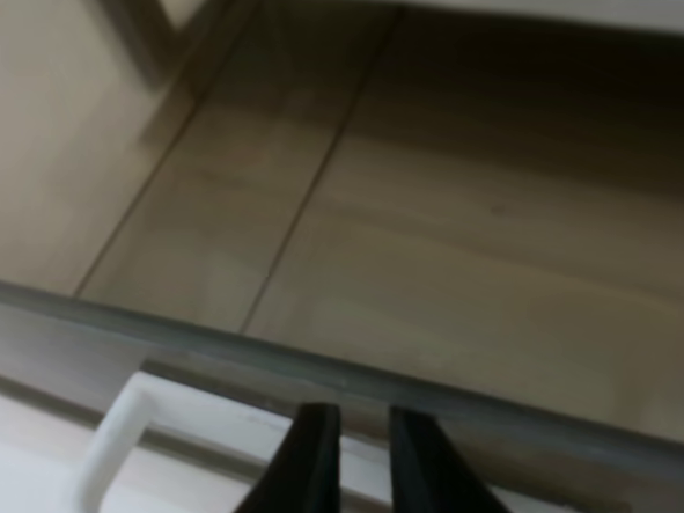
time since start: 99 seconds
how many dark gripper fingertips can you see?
there are two dark fingertips.
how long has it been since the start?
99 seconds
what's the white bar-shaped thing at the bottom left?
it looks like a white handle.
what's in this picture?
it's a blurry close-up looking down into an empty beige space, maybe an open drawer, with a white handle and dark gripper tips at the bottom.
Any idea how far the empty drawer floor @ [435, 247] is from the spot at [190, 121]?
11.6 cm
